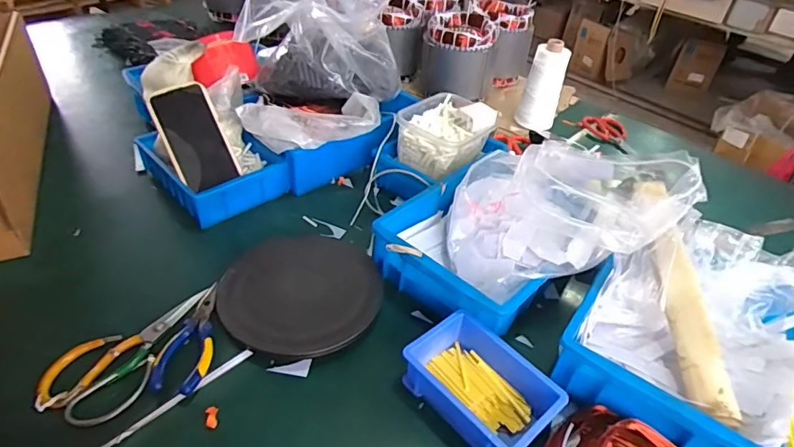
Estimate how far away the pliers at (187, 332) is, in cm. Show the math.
Edges: (216, 296), (149, 384)
True size parallel to the image plane ~ 12.3 cm
Apparent size = sqrt((216 - 149)**2 + (384 - 296)**2) = 111 px
Focal length ~ 500 px
Depth = focal length * true size / apparent size = 500 * 12.3 / 111 = 55.4 cm
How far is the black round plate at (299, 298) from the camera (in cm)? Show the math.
Edges: (216, 294), (383, 294)
True size parallel to the image plane ~ 20.7 cm
Apparent size = 383 - 216 = 167 px
Depth = focal length * true size / apparent size = 500 * 20.7 / 167 = 62.0 cm
